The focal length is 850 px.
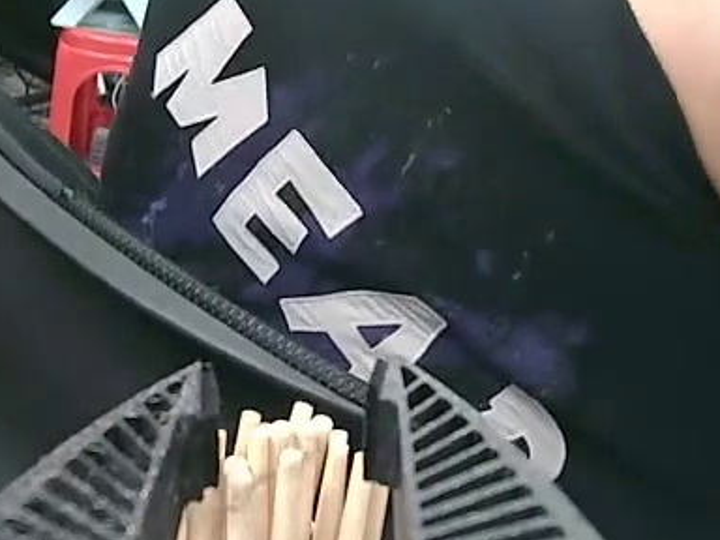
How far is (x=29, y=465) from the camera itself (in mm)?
374

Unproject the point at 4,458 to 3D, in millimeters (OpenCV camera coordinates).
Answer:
(-160, 85, 375)

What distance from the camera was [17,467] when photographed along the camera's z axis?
14.68 inches

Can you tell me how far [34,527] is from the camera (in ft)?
0.297

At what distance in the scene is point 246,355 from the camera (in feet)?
1.121

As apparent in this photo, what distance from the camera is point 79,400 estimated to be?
40.6cm

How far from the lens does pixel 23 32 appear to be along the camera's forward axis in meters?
1.640

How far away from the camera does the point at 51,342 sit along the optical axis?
431 mm

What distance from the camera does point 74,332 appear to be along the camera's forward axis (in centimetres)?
43.9

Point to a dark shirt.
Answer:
(437, 137)
